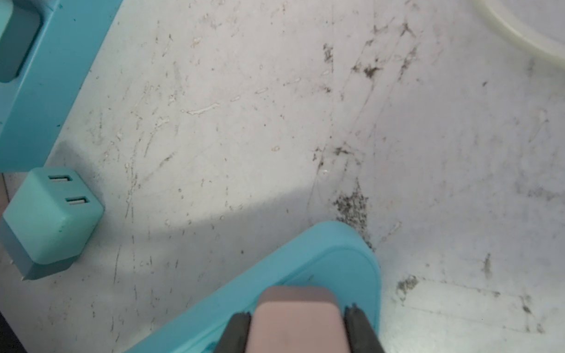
Q1. Is pixel (181, 66) more distant from the camera than 40cm?
A1. no

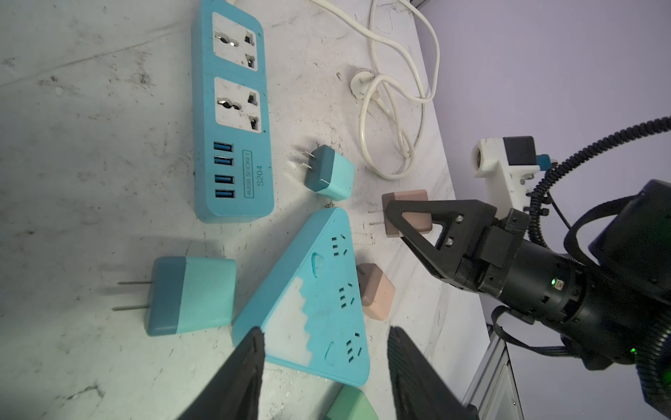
Q2. Is pixel (334, 49) more distant from the camera than 20cm?
A2. yes

